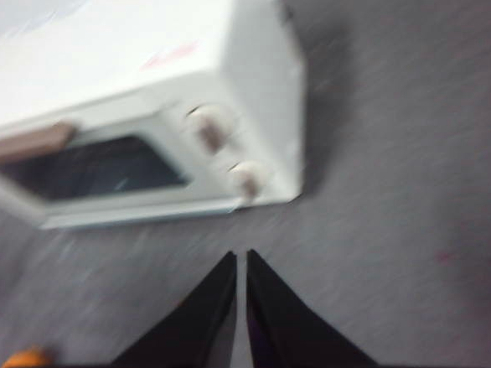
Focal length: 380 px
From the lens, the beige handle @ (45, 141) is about 30.6 cm away.
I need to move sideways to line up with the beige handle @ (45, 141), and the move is 15.7 cm left.
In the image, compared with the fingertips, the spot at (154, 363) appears lower.
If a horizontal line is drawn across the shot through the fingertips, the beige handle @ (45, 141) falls above it.
